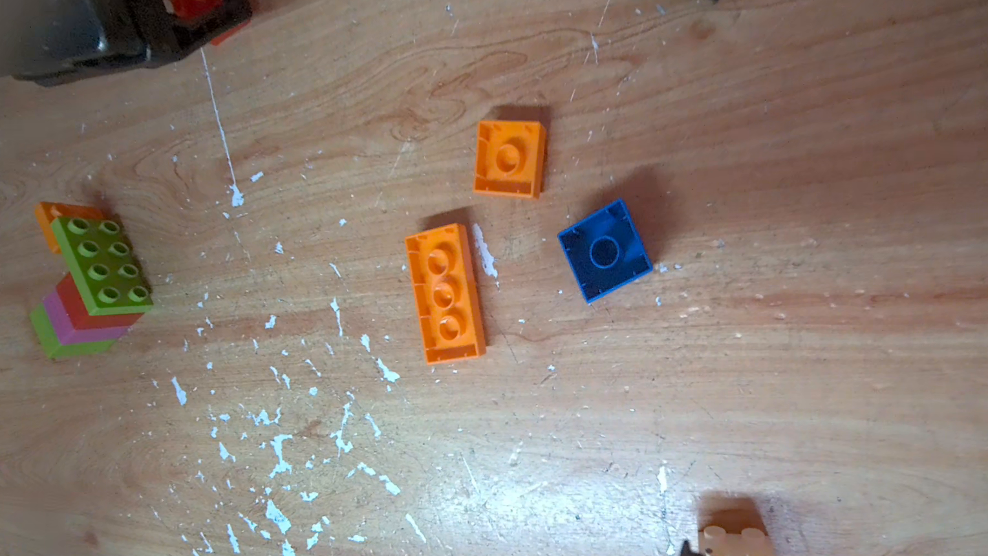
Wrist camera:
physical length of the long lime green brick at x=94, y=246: 0.07 metres
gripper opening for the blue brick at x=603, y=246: 0.03 metres
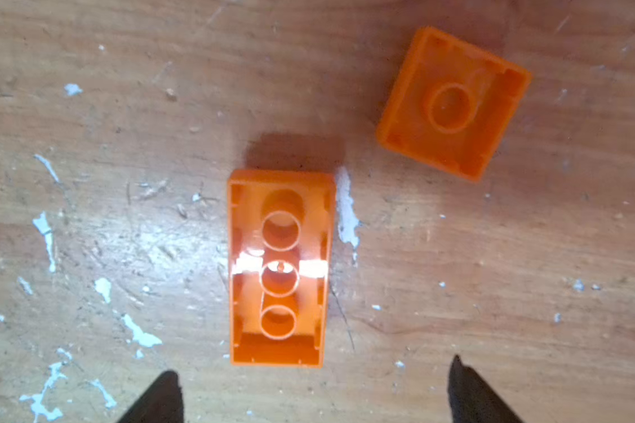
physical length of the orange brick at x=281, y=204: 0.07 metres
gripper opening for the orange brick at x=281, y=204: 0.03 metres
